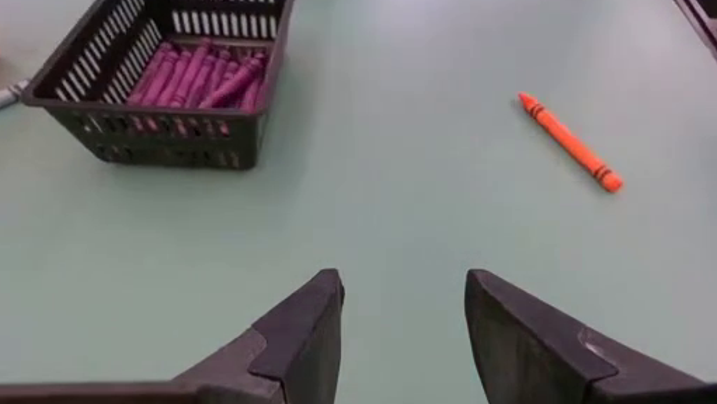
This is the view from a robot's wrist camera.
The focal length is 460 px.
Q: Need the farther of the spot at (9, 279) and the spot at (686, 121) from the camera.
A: spot at (686, 121)
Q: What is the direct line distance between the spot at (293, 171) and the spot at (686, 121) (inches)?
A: 11.4
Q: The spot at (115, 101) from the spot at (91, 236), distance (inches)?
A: 3.4
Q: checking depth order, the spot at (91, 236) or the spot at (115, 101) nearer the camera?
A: spot at (91, 236)
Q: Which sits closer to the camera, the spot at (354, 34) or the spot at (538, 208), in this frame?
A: spot at (538, 208)
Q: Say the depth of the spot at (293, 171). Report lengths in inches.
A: 10.5
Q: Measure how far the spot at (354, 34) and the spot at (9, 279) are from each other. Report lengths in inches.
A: 11.3
